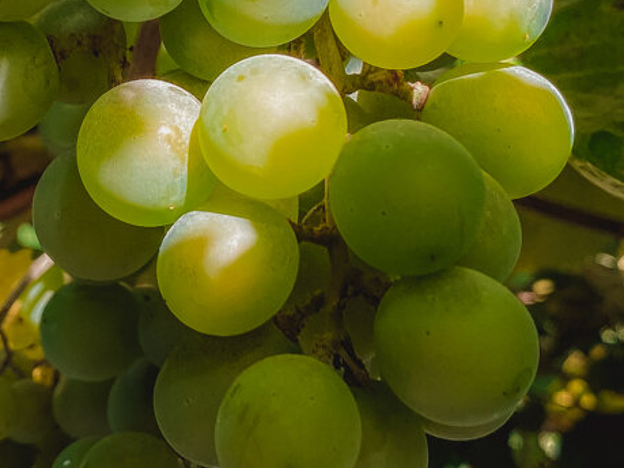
Of the two, the yellow-green grape seen at (456,346) and pixel (214,355), the one nearest the camera is the yellow-green grape seen at (456,346).
The distance between the lens and the grape seen at (407,197) is twelve centimetres.
From the look of it, pixel (389,151) is thirteen centimetres from the camera.
From the look of it, pixel (273,8) is thirteen centimetres from the camera.
